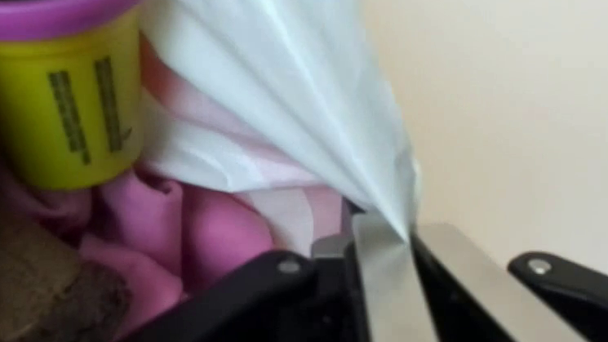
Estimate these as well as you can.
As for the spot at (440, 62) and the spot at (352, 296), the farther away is the spot at (440, 62).
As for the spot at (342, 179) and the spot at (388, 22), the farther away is the spot at (388, 22).
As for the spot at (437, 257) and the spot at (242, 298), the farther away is the spot at (437, 257).
